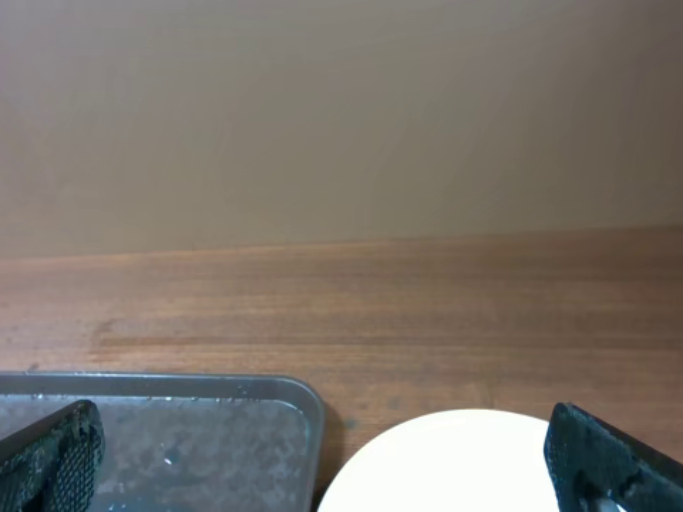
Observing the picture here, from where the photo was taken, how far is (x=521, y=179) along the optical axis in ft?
1.871

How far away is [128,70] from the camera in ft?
1.782

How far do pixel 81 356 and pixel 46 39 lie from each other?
383 mm

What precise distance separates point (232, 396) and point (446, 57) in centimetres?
41.7

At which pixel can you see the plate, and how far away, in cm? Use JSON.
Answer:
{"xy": [471, 455], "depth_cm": 28.5}

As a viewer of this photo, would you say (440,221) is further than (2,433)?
Yes

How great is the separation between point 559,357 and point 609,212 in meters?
0.287

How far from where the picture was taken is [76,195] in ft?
2.049

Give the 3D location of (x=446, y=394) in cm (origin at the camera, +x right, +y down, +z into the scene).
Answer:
(8.0, 10.6, 35.6)

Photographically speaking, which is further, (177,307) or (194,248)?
(194,248)

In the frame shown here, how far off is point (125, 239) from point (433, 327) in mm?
459

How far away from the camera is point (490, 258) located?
55.0 cm

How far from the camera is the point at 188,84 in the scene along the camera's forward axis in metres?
0.546

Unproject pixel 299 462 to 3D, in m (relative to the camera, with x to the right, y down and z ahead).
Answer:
(-0.028, 0.138, 0.306)

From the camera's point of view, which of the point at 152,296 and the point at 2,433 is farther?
the point at 152,296

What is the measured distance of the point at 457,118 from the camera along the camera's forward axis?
0.543 m

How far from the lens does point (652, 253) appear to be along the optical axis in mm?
527

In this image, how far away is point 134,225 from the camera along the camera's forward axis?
639mm
